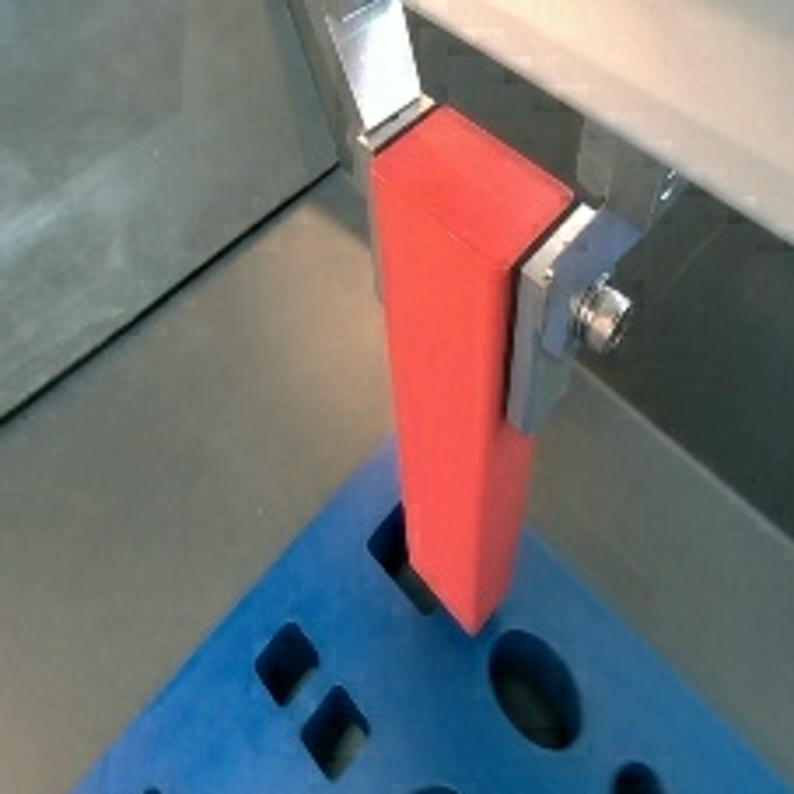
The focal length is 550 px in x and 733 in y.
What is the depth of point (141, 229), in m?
0.399
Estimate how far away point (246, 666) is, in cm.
23.8
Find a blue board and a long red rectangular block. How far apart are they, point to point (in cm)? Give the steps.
Blue board: at (330, 711), depth ~ 24.1 cm
Long red rectangular block: at (456, 211), depth ~ 11.0 cm
Difference across the image ~ 13.4 cm
Depth difference = 24.1 - 11.0 = 13.1 cm
Distance = sqrt(difference across the image**2 + depth difference**2) = sqrt(13.4**2 + 13.1**2) = 18.7 cm
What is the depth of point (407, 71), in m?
0.122
